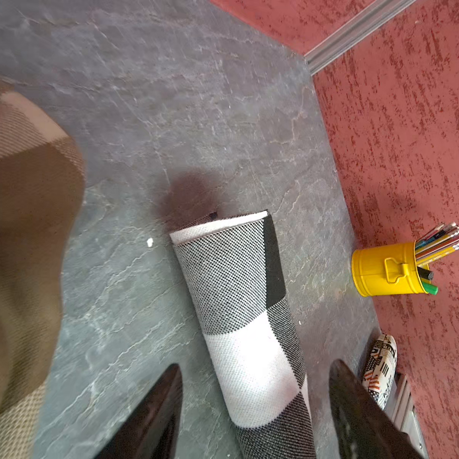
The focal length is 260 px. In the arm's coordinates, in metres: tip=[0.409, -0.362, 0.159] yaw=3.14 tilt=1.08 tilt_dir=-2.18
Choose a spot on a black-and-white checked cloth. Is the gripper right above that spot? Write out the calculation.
Black-and-white checked cloth: at (227, 251)
Going straight down, the gripper lands at: (111, 349)
Gap right in the picture ≈ 0.045 m
Gap up in the picture ≈ 0.065 m
Picture right, in the arm's axes = (cos(yaw), sin(yaw)) = (cos(3.14), sin(3.14)) = (-1.000, 0.002)
Picture up, in the arm's axes = (-sin(yaw), cos(yaw)) = (-0.002, -1.000)
Move = gap right · picture right + gap up · picture up = 0.045 · (-1.000, 0.002) + 0.065 · (-0.002, -1.000) = (-0.045, -0.065) m
Target = tip + move = (0.409, -0.362) + (-0.045, -0.065) = (0.364, -0.427) m
Distance to move = √((-0.045)² + (-0.065)²) = 0.079 m
Lined up (within 0.02 m)? 0.079 ≥ 0.02, so no
